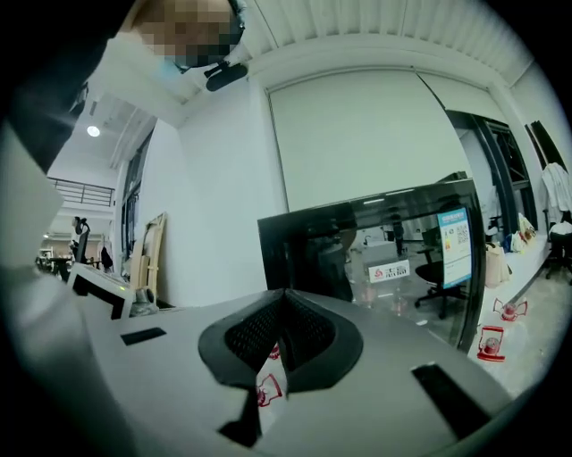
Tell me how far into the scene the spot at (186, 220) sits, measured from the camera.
43.7 inches
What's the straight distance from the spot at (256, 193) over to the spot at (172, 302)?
62.6 inches
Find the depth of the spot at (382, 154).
31.2 inches
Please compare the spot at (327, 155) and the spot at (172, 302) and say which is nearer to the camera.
the spot at (327, 155)
